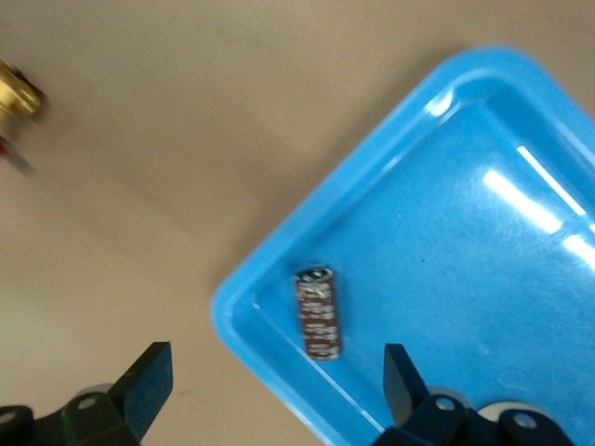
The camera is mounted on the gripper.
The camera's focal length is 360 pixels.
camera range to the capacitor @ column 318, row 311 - 24.8 centimetres
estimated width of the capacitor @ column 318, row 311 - 2.7 centimetres
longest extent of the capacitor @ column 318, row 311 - 6.6 centimetres
